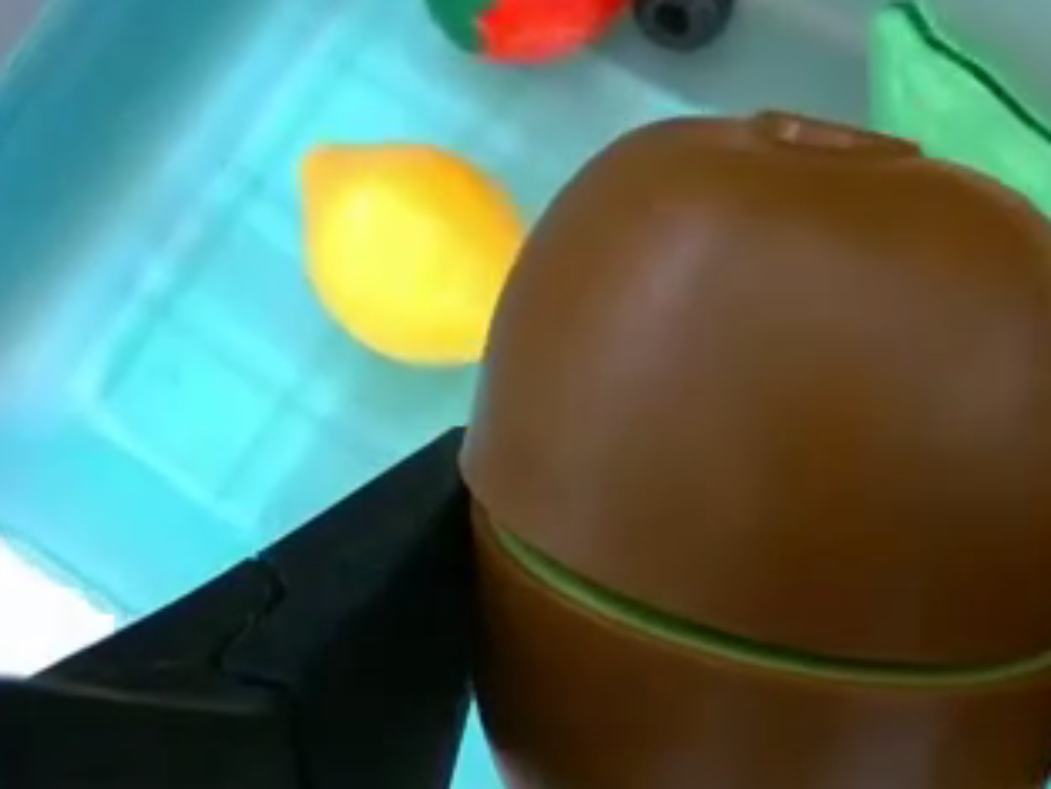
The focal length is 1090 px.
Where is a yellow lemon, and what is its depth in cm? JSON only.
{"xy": [401, 246], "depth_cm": 20.9}
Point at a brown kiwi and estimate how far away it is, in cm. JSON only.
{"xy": [784, 481], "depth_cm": 6.6}
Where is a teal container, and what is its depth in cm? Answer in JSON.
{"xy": [18, 313], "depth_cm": 23.1}
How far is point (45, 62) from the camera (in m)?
0.201
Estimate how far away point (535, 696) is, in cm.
7.6
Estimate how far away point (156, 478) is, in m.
0.235
